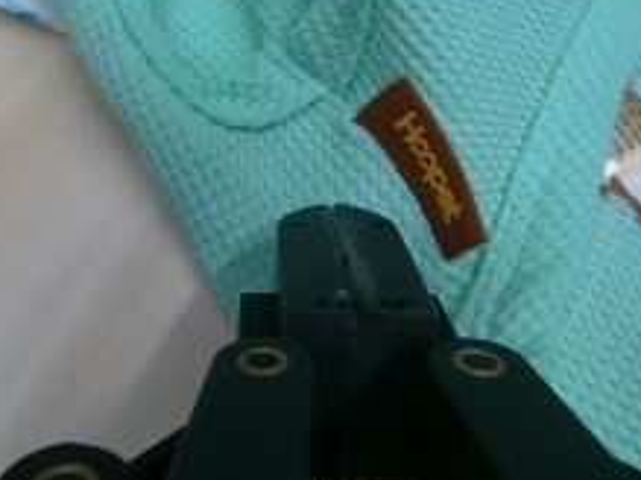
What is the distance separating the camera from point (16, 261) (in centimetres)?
11.4

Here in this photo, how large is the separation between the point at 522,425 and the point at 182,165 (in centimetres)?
6.4

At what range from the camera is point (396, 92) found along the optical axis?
0.337ft

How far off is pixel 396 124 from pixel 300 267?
3.2 cm

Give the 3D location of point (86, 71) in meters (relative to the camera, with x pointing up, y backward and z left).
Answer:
(0.035, -0.127, 0.048)

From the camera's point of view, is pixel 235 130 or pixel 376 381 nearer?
pixel 376 381

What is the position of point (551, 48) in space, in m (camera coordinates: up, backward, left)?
(0.033, -0.112, -0.040)

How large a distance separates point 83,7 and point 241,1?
2.9 cm

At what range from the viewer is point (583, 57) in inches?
4.50

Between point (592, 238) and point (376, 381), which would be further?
point (592, 238)

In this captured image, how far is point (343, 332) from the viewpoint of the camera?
0.08 meters

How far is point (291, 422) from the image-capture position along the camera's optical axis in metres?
0.06

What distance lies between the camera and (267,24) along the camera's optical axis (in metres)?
0.11

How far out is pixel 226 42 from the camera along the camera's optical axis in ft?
0.37

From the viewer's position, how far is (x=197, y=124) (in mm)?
103

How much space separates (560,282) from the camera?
98 mm

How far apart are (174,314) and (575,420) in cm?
7.1

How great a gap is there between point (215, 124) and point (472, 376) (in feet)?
0.19

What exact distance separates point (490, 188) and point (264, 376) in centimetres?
5.0

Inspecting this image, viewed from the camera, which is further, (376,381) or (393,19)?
(393,19)

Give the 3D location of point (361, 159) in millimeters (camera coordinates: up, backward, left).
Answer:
(13, -102, -6)
